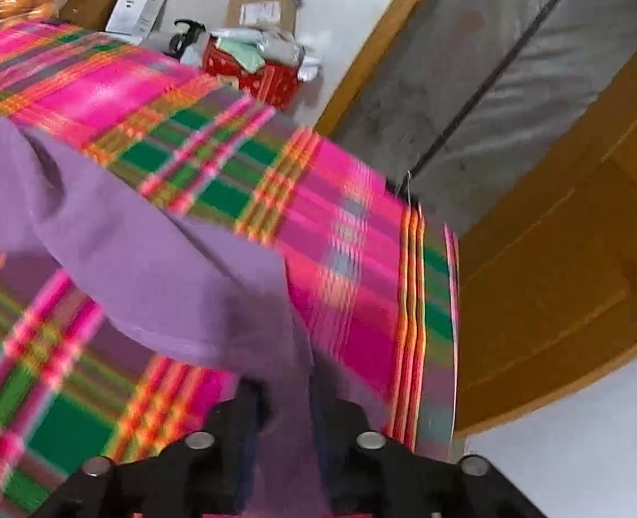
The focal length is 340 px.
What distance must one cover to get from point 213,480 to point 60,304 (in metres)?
0.14

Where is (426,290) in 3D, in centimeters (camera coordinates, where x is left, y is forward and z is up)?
(-10.0, 30.6, -2.8)

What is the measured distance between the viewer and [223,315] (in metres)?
0.17

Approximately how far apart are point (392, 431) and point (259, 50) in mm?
976

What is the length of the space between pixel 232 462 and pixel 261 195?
232mm

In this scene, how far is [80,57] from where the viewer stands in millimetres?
289

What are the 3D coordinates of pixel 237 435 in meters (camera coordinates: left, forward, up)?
(0.020, 0.077, -0.045)

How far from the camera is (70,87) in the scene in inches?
9.82

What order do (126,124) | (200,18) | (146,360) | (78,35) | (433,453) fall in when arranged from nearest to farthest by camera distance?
1. (146,360)
2. (433,453)
3. (126,124)
4. (78,35)
5. (200,18)

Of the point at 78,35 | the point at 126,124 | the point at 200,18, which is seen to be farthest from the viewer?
the point at 200,18

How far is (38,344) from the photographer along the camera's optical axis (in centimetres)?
12.6

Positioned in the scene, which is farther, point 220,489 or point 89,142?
point 89,142

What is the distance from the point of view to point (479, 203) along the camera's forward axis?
1.46 metres

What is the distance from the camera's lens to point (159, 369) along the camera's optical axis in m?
0.16

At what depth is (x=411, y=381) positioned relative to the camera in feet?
0.76

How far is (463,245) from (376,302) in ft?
4.57

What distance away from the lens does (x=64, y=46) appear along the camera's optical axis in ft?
0.96

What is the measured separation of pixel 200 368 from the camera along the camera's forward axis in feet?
0.55

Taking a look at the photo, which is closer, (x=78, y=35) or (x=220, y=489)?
(x=220, y=489)

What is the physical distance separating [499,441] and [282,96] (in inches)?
51.07

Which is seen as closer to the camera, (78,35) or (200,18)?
(78,35)

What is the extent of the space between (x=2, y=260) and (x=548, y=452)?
1.15 metres

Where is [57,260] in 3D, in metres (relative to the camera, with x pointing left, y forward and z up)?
(0.151, 0.157, 0.002)
